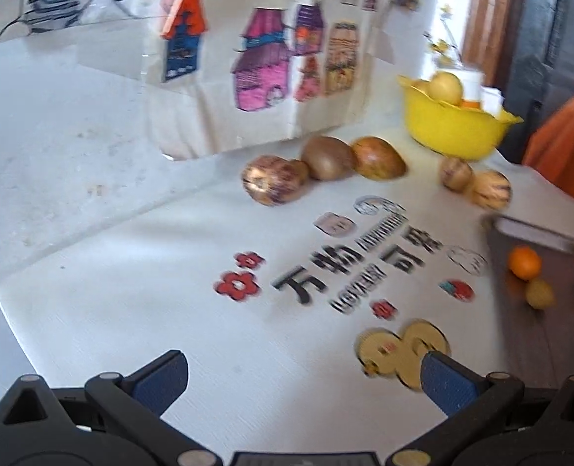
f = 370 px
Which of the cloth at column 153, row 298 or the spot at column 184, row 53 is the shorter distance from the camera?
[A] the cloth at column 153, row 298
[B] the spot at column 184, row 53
A
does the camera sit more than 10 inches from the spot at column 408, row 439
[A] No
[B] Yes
A
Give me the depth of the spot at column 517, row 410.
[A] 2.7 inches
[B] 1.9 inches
A
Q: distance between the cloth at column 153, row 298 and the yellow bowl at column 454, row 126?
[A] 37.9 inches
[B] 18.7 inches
B
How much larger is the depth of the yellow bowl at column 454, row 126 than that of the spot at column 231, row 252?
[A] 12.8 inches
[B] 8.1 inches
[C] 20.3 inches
B
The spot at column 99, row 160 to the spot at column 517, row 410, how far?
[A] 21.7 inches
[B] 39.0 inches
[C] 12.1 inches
C
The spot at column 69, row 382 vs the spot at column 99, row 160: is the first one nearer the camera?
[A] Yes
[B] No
A
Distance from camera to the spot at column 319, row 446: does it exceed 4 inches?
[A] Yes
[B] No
A
